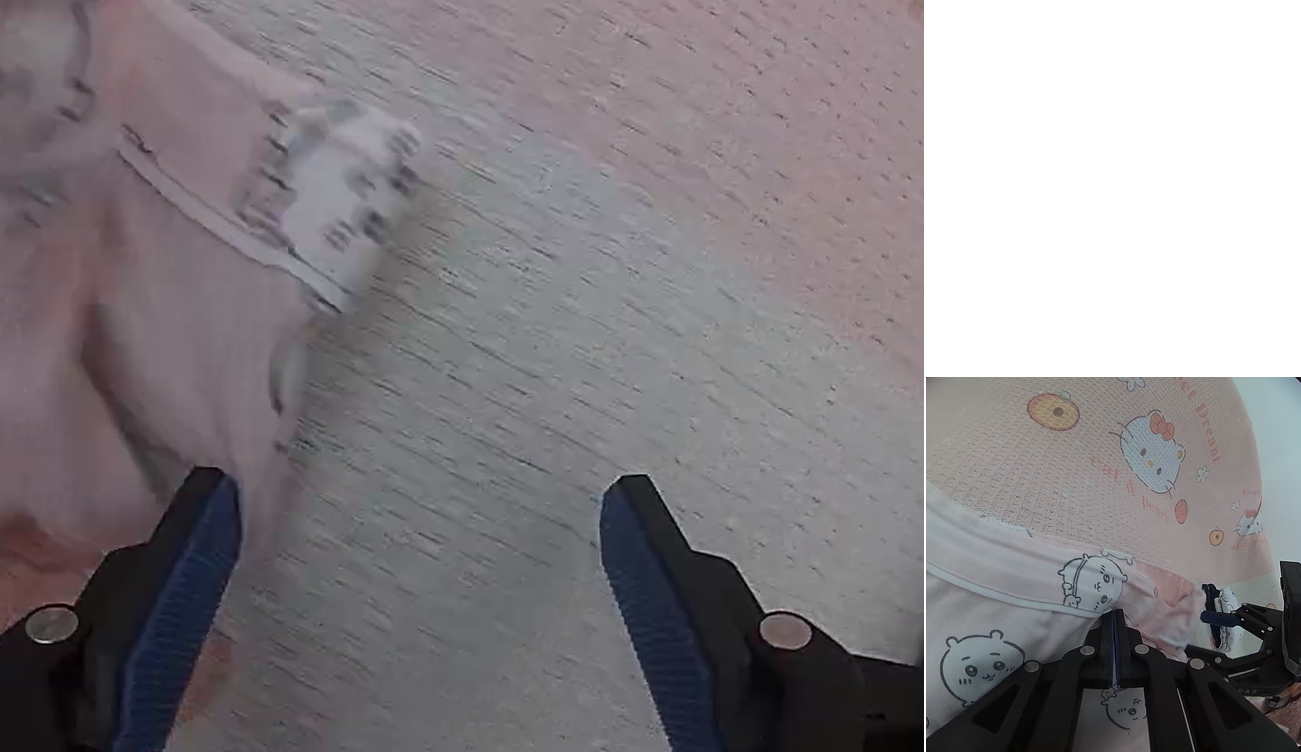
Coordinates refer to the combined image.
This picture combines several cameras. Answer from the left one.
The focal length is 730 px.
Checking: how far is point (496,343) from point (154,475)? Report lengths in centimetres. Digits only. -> 7.7
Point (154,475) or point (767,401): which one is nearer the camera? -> point (154,475)
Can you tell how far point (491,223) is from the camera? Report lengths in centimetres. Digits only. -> 15.7
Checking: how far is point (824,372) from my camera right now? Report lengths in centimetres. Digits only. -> 17.7
